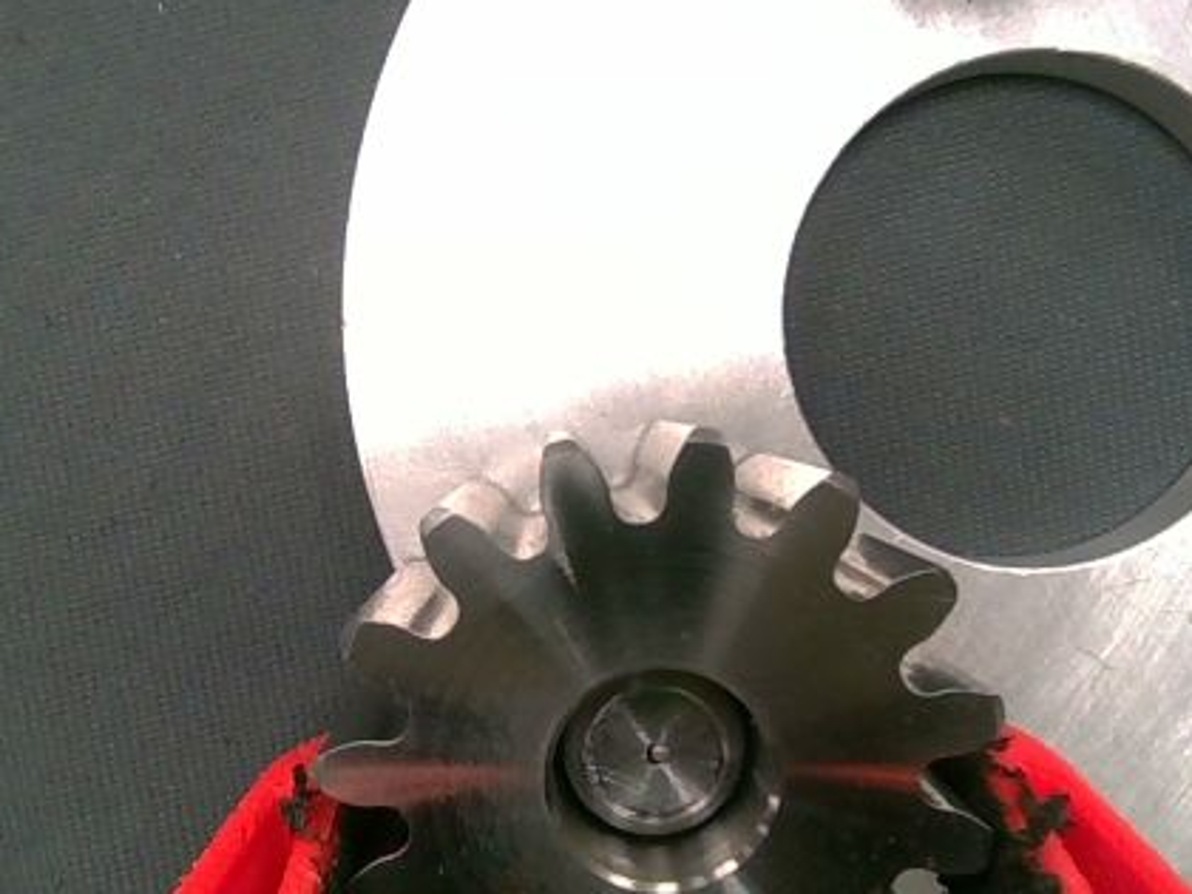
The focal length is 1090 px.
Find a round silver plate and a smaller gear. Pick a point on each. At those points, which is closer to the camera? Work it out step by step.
Round silver plate: at (574, 234), depth ≈ 10.4 cm
Smaller gear: at (668, 861), depth ≈ 8.0 cm
Compare the depths: 8.0 < 10.4
Answer: smaller gear
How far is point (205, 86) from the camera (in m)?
0.110
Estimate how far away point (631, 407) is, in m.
0.105
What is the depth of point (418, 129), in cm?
10.3
